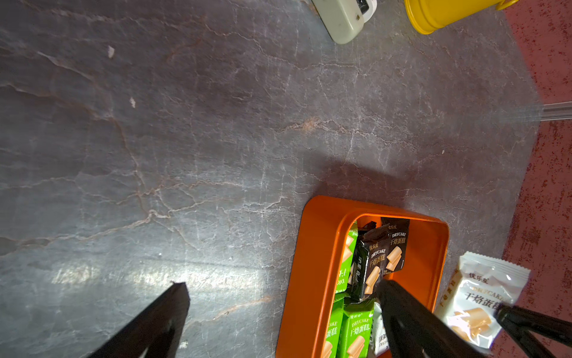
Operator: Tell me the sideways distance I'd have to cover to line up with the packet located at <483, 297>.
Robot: The arm's lateral step to align the jaws with the packet located at <483, 297> is 18.0 cm to the right.
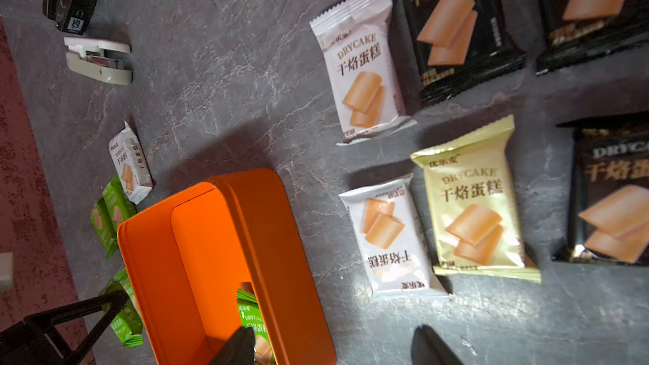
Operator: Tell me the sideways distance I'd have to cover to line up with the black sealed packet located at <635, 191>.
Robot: The arm's lateral step to align the jaws with the black sealed packet located at <635, 191> is 13.4 cm to the right.
